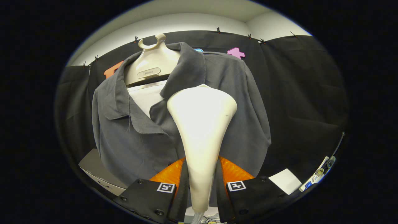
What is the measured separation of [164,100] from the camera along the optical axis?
0.164 metres

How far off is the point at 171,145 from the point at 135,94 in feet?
0.430

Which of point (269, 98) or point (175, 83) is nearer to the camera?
point (175, 83)

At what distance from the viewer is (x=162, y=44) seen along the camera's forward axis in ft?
0.535

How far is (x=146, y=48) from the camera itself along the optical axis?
0.506 ft

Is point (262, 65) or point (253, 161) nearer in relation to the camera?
point (253, 161)

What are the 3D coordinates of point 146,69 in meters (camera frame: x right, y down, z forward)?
(-0.114, -0.103, 0.164)

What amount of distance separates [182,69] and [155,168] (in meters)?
0.230

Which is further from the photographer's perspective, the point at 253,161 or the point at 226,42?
the point at 226,42

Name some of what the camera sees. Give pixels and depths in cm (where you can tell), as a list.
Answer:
- grey box [93,168]
- cream hanger [152,62]
- white card [286,180]
- steamer [202,124]: 12.2 cm
- white panel [146,96]: 16.1 cm
- grey shirt [131,137]: 16.7 cm

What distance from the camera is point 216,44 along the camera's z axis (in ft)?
2.329

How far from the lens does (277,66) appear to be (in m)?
0.763

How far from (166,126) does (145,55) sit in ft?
0.618

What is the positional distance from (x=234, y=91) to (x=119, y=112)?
23.3cm

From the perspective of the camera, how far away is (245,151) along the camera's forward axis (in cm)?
19.1

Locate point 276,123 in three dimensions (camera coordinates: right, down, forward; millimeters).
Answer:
(854, 128, 909)

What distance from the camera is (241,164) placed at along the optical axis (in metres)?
0.189

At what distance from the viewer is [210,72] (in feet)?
0.568
